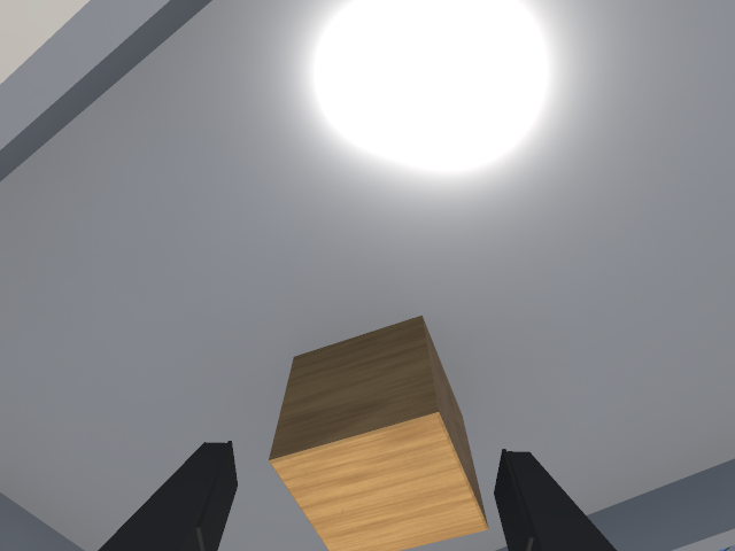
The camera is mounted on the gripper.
[INFO] hand-frame displacement to the tray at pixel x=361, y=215 (centimeters; use signs: + is right and up and forward): (-0.2, 5.5, 2.7)
[INFO] forward reach from the jaw tips to the spot at pixel x=550, y=116 (centimeters): 2.7
[INFO] the cube at x=377, y=443 position wrt fingertips (centimeters; use signs: + is right and up and forward): (0.3, 1.9, -1.1)
